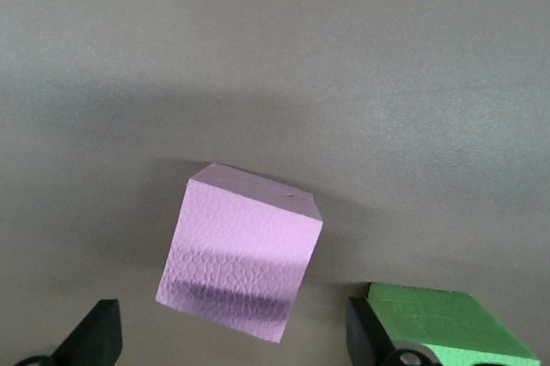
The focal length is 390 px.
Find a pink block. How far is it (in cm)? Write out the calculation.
Pixel: (248, 230)
Edges: (176, 228), (303, 272)
Size in the image = sqrt((303 - 176)^2 + (272 - 228)^2) = 134 px
Actual size: about 5.8 cm
Distance from the camera = focal length * actual size / size in the image = 390 * 5.8 / 134 = 16.9 cm
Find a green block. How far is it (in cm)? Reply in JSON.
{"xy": [449, 322], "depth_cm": 19.1}
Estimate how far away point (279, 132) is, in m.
0.22
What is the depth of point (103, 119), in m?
0.23
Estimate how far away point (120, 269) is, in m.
0.24
